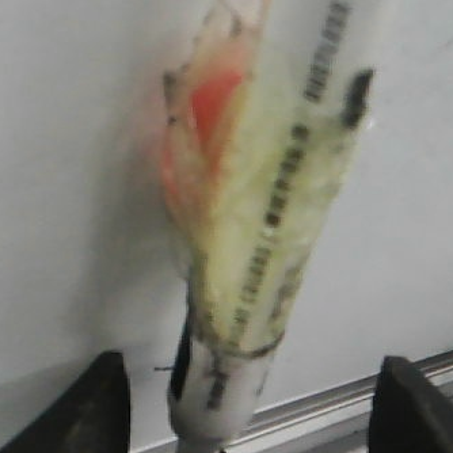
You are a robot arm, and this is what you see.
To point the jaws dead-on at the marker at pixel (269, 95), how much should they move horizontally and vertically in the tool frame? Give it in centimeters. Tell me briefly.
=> Go 0.2 cm to the right and 5.8 cm up.
